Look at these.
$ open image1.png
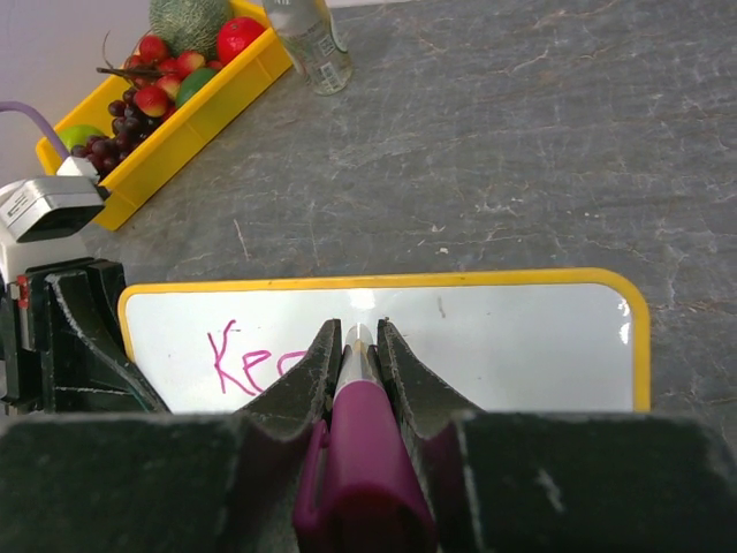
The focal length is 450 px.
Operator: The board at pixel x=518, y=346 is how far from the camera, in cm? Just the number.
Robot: 19.7
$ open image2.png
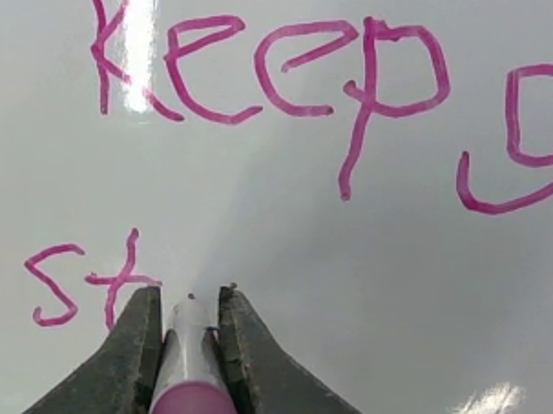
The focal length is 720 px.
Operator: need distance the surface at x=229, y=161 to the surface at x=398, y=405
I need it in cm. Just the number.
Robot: 8.4
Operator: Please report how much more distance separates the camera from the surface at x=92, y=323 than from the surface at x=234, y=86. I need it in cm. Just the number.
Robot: 3.6
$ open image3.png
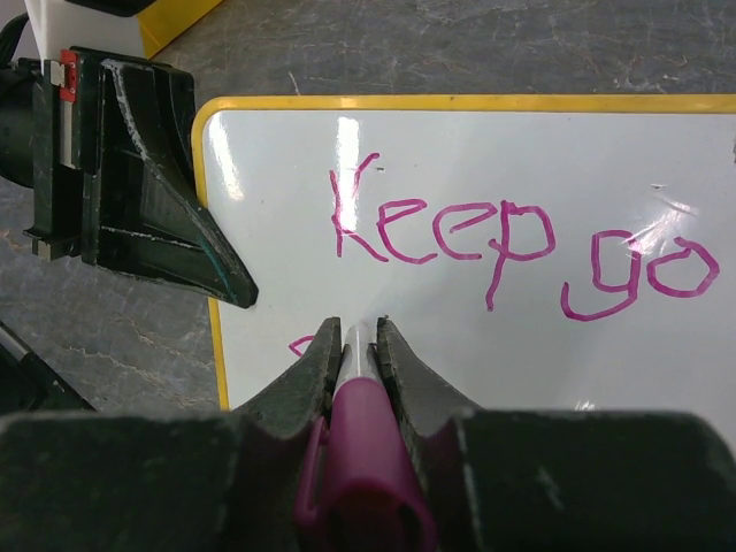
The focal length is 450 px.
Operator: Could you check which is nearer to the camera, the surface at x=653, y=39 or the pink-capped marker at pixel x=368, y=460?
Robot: pink-capped marker at pixel x=368, y=460
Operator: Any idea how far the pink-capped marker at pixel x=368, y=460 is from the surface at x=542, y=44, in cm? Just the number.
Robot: 38.1
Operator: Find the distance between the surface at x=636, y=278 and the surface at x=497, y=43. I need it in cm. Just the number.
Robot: 27.9
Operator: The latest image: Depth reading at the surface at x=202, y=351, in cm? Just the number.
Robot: 33.9
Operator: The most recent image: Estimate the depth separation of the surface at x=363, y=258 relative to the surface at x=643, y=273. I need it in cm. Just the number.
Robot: 4.1
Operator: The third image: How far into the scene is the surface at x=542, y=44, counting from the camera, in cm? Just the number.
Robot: 35.3
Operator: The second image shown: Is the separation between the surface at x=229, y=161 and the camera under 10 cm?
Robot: Nope
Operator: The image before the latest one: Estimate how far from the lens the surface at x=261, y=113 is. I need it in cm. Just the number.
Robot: 18.8
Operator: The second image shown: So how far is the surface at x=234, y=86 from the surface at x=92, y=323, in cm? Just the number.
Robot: 9.1
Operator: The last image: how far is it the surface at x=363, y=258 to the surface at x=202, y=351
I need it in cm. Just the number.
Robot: 19.4
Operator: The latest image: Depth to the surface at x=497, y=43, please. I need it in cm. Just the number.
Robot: 36.6
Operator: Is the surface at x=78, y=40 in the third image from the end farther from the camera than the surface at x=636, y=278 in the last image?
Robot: Yep
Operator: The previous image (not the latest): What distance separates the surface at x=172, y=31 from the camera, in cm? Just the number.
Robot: 18.6
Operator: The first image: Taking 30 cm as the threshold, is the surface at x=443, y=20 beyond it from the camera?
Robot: Yep
